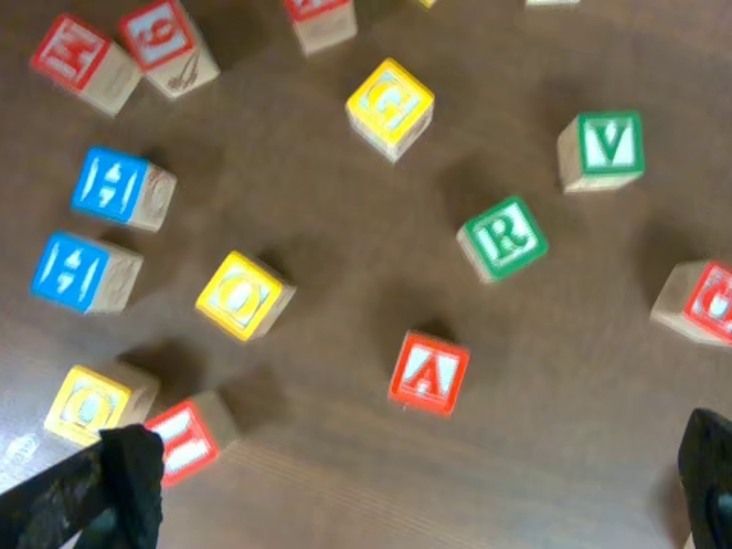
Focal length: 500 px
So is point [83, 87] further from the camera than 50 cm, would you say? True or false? False.
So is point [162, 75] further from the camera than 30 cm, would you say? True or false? False.
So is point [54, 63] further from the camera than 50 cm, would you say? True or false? False.
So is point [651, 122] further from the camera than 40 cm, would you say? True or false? False.
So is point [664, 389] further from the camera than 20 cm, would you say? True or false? True.
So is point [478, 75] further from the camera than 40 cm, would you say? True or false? False.
